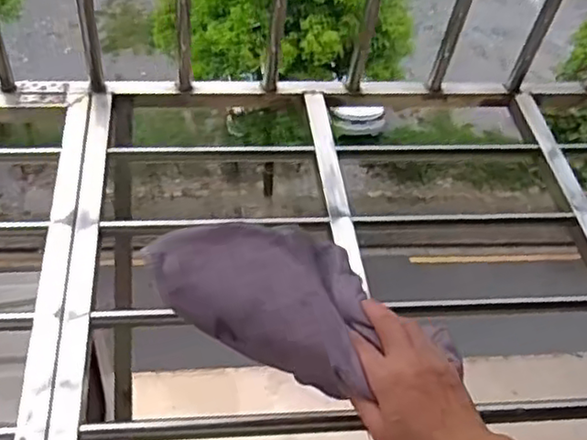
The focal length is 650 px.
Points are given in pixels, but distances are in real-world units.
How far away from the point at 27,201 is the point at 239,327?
17.70 inches

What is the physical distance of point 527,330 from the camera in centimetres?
193.1

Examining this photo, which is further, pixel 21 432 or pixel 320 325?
pixel 21 432

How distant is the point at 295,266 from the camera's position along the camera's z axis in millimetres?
508

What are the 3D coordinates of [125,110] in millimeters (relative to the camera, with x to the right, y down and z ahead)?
(-217, -141, 816)

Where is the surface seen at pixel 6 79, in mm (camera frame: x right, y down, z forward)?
(-354, -173, 770)

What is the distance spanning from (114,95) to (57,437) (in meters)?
0.436

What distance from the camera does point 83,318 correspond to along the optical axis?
1.984 ft

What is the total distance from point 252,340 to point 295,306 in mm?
41

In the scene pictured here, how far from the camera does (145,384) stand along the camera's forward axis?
166.6cm

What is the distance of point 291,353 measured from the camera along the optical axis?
475 mm

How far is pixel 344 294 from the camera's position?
20.54 inches

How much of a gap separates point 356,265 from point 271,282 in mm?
233

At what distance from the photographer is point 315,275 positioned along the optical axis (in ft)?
1.699

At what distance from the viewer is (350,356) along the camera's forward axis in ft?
1.535

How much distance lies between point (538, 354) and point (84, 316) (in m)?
1.617

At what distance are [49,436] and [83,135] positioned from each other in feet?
1.185

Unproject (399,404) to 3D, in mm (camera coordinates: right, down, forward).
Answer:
(69, 124, 443)

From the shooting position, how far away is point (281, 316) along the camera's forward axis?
1.547 ft
